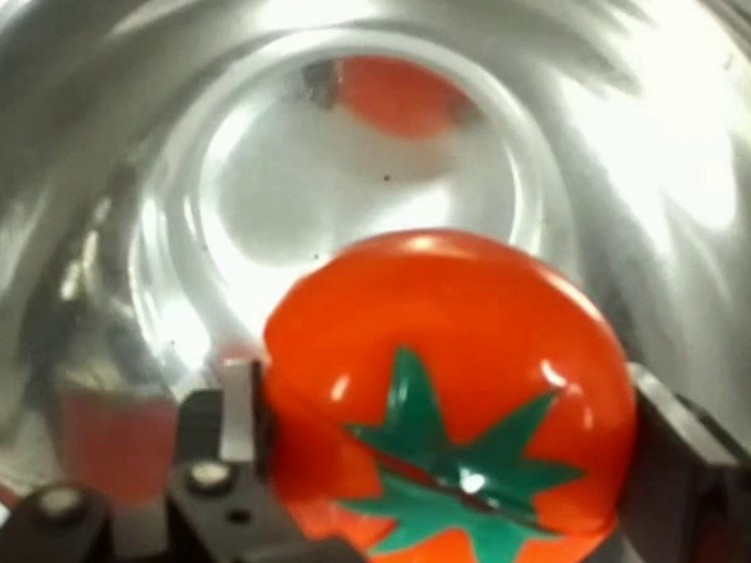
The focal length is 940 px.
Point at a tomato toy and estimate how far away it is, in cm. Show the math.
Pixel: (448, 390)
Opposite edges: (275, 422), (633, 398)
Size in the image = √((633 - 275)² + (422 - 398)²) = 359 px
Real size ≈ 5.4 cm
Distance = focal length · real size / size in the image = 940 · 5.4 / 359 = 14.1 cm
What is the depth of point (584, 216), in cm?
21.4
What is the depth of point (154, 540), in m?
0.118
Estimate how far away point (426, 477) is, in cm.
14.0
